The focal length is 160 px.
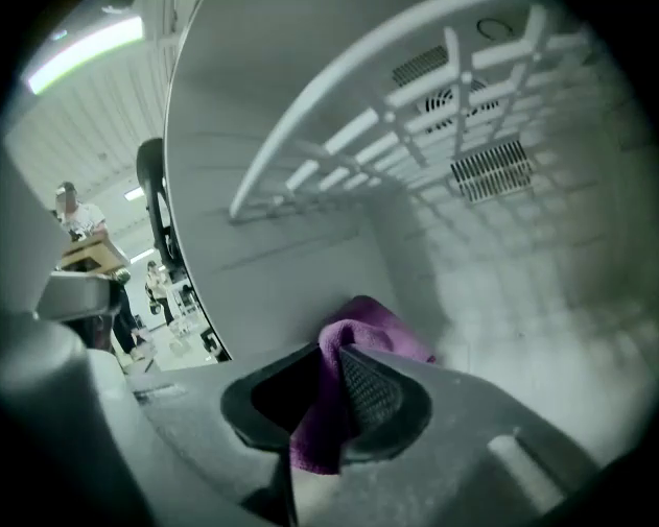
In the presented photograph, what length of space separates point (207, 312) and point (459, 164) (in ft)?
0.889

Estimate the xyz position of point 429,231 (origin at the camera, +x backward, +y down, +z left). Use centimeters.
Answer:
(-17.7, -4.1, -12.6)

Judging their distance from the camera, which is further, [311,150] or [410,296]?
[410,296]

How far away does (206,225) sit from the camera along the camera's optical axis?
9.4 cm

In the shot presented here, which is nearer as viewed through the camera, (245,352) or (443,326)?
(245,352)

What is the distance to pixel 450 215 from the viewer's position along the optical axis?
0.156 metres

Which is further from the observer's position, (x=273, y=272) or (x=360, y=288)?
(x=360, y=288)

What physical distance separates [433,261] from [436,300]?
0.189 feet

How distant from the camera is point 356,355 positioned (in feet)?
0.292

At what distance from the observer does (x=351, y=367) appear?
8.9cm

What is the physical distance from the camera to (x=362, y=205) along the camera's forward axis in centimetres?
22.2

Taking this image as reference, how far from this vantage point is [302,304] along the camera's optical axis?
13.5 centimetres

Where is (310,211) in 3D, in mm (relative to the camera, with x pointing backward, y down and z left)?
(-160, -55, 20)

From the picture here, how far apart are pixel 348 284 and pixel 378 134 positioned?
0.654 feet

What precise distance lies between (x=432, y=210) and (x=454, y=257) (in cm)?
6.4

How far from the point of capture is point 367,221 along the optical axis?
225 millimetres

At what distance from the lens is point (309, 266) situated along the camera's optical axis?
14.7cm
